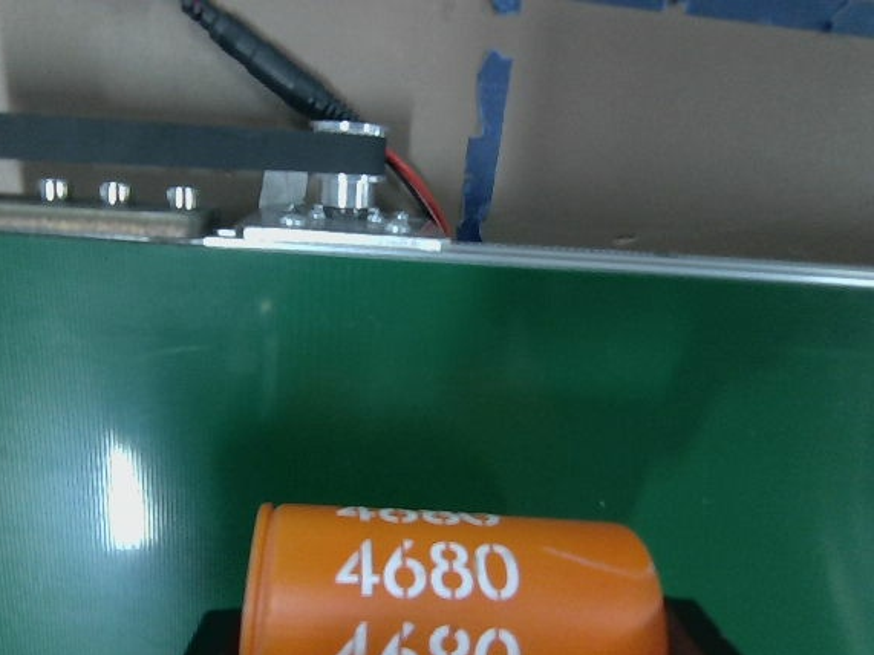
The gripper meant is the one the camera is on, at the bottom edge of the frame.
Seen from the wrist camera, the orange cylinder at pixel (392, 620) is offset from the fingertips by 12 millimetres left.
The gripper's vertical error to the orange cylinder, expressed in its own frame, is 19 millimetres up.
